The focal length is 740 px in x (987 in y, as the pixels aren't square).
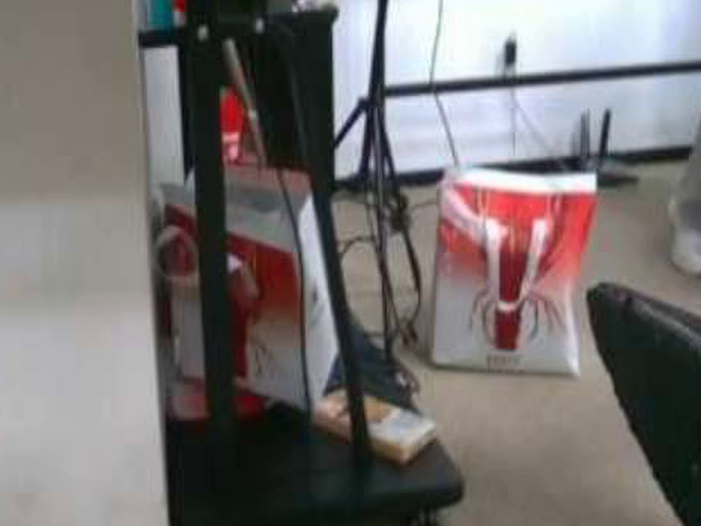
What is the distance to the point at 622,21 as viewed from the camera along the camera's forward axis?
3.139m

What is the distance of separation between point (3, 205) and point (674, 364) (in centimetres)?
77.6

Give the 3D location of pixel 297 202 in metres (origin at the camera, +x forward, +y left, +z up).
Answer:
(1.052, 0.075, 0.063)

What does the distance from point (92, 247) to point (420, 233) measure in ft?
5.742

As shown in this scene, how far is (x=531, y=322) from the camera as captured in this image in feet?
4.924

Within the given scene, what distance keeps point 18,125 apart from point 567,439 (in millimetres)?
983

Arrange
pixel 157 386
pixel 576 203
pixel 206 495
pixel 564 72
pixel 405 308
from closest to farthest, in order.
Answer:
pixel 157 386
pixel 206 495
pixel 576 203
pixel 405 308
pixel 564 72

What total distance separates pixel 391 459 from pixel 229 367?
0.863 ft

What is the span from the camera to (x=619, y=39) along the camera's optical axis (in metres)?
3.153

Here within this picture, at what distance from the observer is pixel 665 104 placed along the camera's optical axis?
127.12 inches

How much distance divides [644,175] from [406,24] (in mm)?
1034

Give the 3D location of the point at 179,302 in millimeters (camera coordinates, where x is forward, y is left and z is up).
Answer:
(1133, 266, -50)

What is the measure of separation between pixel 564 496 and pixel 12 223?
861 millimetres

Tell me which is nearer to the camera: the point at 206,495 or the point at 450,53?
the point at 206,495

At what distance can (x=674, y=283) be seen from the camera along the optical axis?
6.587 feet

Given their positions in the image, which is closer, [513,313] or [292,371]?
[292,371]

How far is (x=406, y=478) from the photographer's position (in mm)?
1052

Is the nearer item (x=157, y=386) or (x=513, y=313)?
(x=157, y=386)

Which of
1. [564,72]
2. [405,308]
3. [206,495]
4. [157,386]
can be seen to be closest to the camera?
[157,386]

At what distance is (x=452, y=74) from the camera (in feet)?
9.859

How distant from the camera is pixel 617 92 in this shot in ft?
10.372

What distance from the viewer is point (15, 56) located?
73.0 cm

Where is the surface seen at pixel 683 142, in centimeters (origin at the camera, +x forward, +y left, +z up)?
(329.7, -135.6, 37.0)
